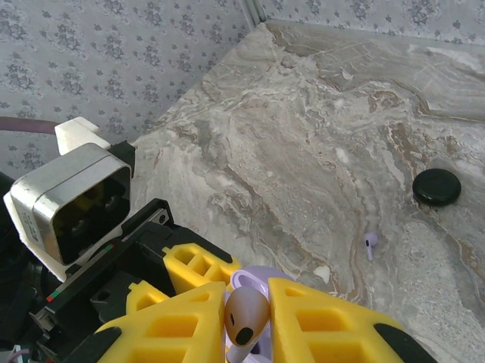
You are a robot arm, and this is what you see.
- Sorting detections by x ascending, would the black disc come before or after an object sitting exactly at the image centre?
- after
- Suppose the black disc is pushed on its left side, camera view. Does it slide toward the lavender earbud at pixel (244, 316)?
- no
